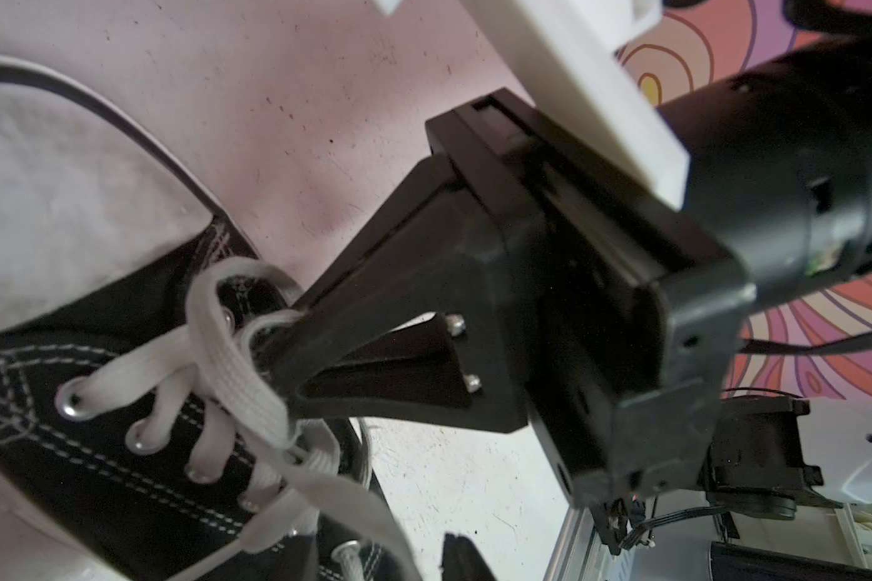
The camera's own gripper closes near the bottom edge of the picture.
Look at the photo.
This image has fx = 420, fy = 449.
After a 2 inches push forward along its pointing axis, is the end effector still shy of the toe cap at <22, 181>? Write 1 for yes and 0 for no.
0

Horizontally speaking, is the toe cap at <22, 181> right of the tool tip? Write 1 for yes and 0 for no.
0

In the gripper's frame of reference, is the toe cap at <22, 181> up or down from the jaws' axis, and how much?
2.9 inches up

